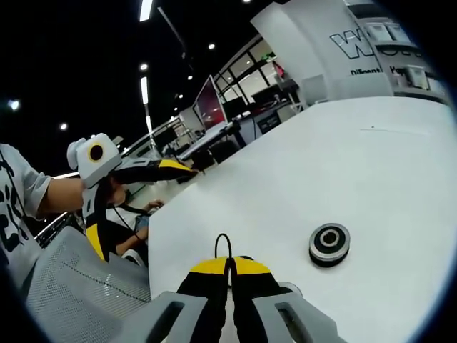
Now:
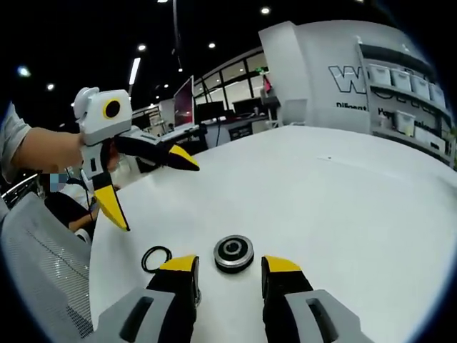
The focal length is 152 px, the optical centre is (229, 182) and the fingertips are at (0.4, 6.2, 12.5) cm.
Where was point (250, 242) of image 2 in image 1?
[345, 229]
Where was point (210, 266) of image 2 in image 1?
[305, 261]
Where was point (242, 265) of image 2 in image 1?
[341, 257]
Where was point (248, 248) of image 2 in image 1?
[346, 236]
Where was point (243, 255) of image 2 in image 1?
[342, 245]
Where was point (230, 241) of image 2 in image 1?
[326, 231]
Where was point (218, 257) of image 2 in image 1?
[315, 251]
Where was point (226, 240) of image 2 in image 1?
[320, 230]
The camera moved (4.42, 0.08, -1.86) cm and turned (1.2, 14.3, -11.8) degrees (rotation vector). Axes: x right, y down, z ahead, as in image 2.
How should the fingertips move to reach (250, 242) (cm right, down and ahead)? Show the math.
Same point in image 1: (345, 229)
Lens distortion: too large to triangulate
Depth by eye ~ 15.0 cm
Right of the camera ~ 2.1 cm
Down from the camera ~ 6.4 cm
Offset = (right, down, depth) - fingertips = (2.1, 6.4, 15.0) - (0.4, 6.2, 12.5) = (1.7, 0.2, 2.5) cm
Is that point where the fingertips would close? no
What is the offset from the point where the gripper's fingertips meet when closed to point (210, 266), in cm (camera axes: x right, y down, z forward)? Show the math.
Same point in image 1: (305, 261)
Lens distortion: too large to triangulate
Depth by eye ~ 14.9 cm
Right of the camera ~ -2.2 cm
Down from the camera ~ 9.3 cm
Offset = (right, down, depth) - fingertips = (-2.2, 9.3, 14.9) - (0.4, 6.2, 12.5) = (-2.6, 3.1, 2.4) cm
Is that point where the fingertips would close? no
